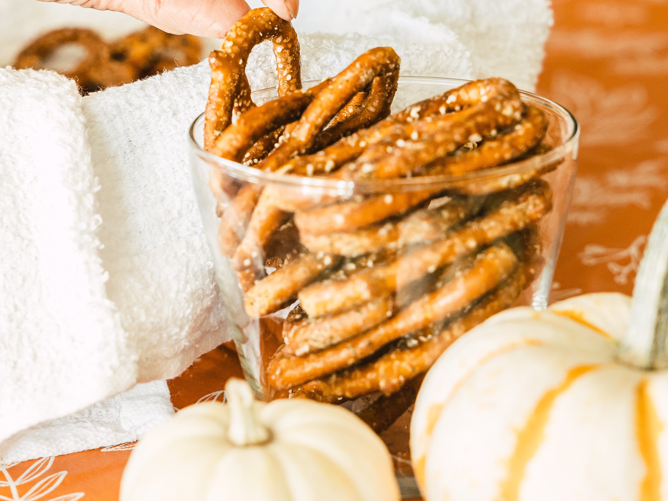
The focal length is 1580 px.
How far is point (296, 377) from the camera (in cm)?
54.3
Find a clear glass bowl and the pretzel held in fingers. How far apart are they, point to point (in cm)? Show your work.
Clear glass bowl: pixel (402, 244), depth ≈ 52.0 cm
Pretzel held in fingers: pixel (236, 63), depth ≈ 57.9 cm
Gap across the image ≈ 8.5 cm
Depth gap = 57.9 - 52.0 = 5.9 cm
Straight-line distance = sqrt(gap across the image^2 + depth gap^2) = sqrt(8.5^2 + 5.9^2) = 10.3 cm
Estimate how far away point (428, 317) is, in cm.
52.9
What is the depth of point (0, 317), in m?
0.567
